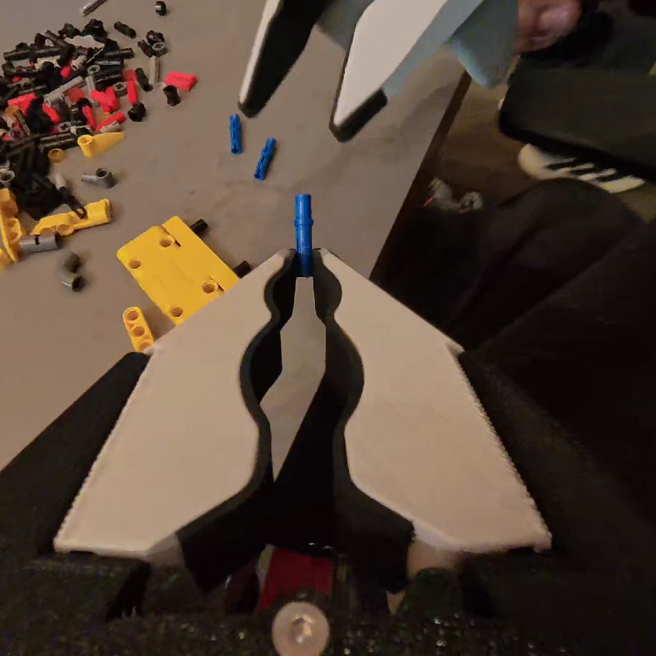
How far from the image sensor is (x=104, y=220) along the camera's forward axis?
228 mm

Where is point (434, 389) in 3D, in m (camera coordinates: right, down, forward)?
(0.018, 0.010, 0.089)

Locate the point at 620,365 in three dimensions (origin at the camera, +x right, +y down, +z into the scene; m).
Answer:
(0.094, 0.011, 0.171)

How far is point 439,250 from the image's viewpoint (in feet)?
1.107

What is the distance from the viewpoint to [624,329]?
177 mm

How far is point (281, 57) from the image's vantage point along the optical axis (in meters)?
0.157

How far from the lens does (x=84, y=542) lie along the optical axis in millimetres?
64

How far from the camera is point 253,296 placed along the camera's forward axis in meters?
0.112

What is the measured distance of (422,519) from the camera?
69 mm

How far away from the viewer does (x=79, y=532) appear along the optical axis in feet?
0.213

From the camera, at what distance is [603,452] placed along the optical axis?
0.158m
